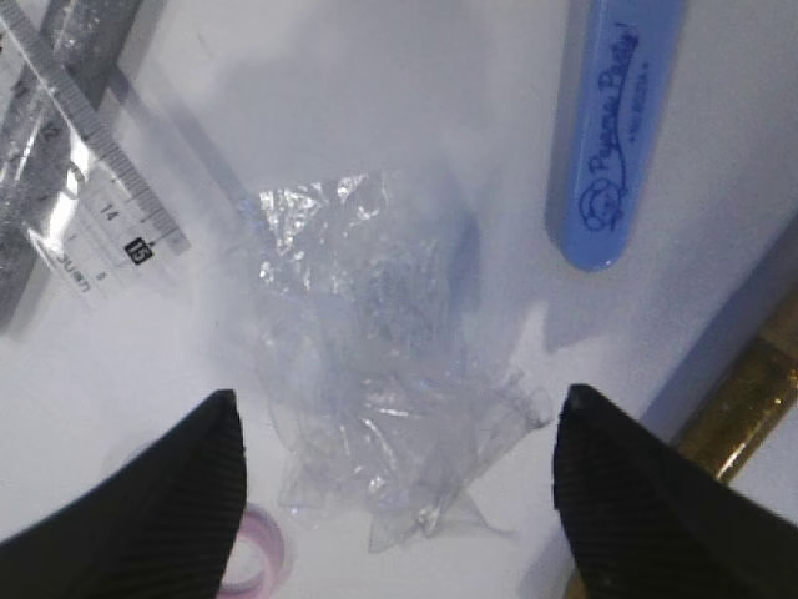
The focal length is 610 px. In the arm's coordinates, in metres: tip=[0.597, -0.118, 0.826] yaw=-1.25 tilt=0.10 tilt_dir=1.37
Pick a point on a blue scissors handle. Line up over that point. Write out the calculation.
Blue scissors handle: pixel (611, 125)
Going straight down, the gripper lands at: (405, 328)
Offset right in the picture ~ 0.044 m
Offset up in the picture ~ 0.050 m
Picture right, in the arm's axes = (cos(yaw), sin(yaw)) = (cos(-1.25), sin(-1.25)) = (0.315, -0.949)
Picture up, in the arm's axes = (-sin(yaw), cos(yaw)) = (0.949, 0.315)
Move = offset right * picture right + offset up * picture up = 0.044 * (0.315, -0.949) + 0.050 * (0.949, 0.315) = (0.061, -0.026) m
New position = tip + move = (0.597, -0.118) + (0.061, -0.026) = (0.658, -0.144) m
Length of the move = sqrt(0.061**2 + (-0.026)**2) = 0.066 m
Lined up before the move (within 0.02 m)? 0.066 >= 0.02, so no
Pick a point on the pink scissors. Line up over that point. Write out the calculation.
Pink scissors: pixel (256, 563)
Going straight down, the gripper lands at: (405, 328)
Offset right in the picture ~ -0.041 m
Offset up in the picture ~ -0.073 m
Picture right, in the arm's axes = (cos(yaw), sin(yaw)) = (cos(-1.25), sin(-1.25)) = (0.315, -0.949)
Picture up, in the arm's axes = (-sin(yaw), cos(yaw)) = (0.949, 0.315)
Move = offset right * picture right + offset up * picture up = -0.041 * (0.315, -0.949) + (-0.073) * (0.949, 0.315) = (-0.082, 0.016) m
New position = tip + move = (0.597, -0.118) + (-0.082, 0.016) = (0.515, -0.102) m
Length of the move = sqrt((-0.082)**2 + 0.016**2) = 0.084 m
Lined up before the move (within 0.02 m)? 0.084 >= 0.02, so no
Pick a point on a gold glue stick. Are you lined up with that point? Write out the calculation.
Gold glue stick: pixel (736, 399)
Going straight down, the gripper lands at: (405, 328)
Offset right in the picture ~ 0.078 m
Offset up in the picture ~ -0.011 m
Picture right, in the arm's axes = (cos(yaw), sin(yaw)) = (cos(-1.25), sin(-1.25)) = (0.315, -0.949)
Picture up, in the arm's axes = (-sin(yaw), cos(yaw)) = (0.949, 0.315)
Move = offset right * picture right + offset up * picture up = 0.078 * (0.315, -0.949) + (-0.011) * (0.949, 0.315) = (0.014, -0.077) m
New position = tip + move = (0.597, -0.118) + (0.014, -0.077) = (0.611, -0.195) m
Length of the move = sqrt(0.014**2 + (-0.077)**2) = 0.078 m
Lined up (within 0.02 m)? 0.078 >= 0.02, so no
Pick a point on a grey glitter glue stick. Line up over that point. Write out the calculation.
Grey glitter glue stick: pixel (95, 53)
Going straight down, the gripper lands at: (405, 328)
Offset right in the picture ~ -0.066 m
Offset up in the picture ~ 0.063 m
Picture right, in the arm's axes = (cos(yaw), sin(yaw)) = (cos(-1.25), sin(-1.25)) = (0.315, -0.949)
Picture up, in the arm's axes = (-sin(yaw), cos(yaw)) = (0.949, 0.315)
Move = offset right * picture right + offset up * picture up = -0.066 * (0.315, -0.949) + 0.063 * (0.949, 0.315) = (0.039, 0.082) m
New position = tip + move = (0.597, -0.118) + (0.039, 0.082) = (0.636, -0.036) m
Length of the move = sqrt(0.039**2 + 0.082**2) = 0.091 m
Lined up before the move (within 0.02 m)? 0.091 >= 0.02, so no
